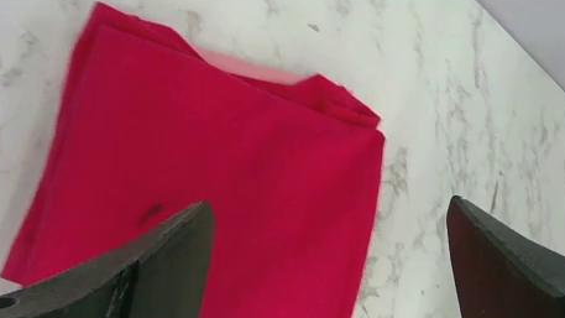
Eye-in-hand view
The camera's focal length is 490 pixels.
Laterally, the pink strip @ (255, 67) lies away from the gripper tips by 62 millimetres to the left.
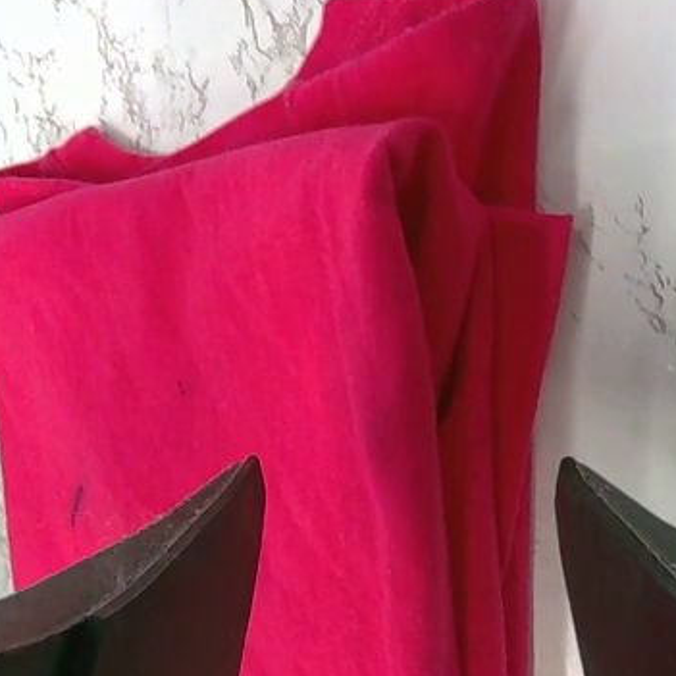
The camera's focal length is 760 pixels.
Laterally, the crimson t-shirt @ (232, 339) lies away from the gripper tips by 48 millimetres to the left.
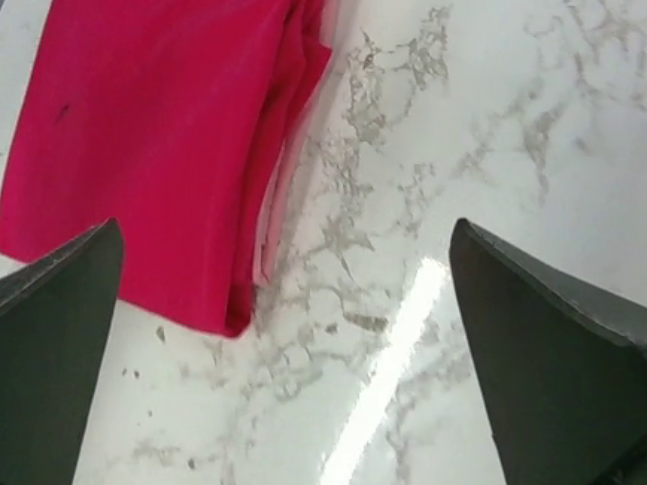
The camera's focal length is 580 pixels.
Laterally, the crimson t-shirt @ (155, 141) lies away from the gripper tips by 82 millimetres to the left.
